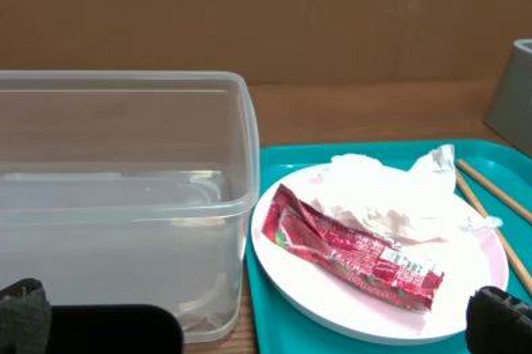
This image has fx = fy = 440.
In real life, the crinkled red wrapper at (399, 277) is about 12.9 cm long.
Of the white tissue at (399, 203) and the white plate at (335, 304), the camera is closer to the white plate.
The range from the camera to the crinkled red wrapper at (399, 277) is 30.3 cm.
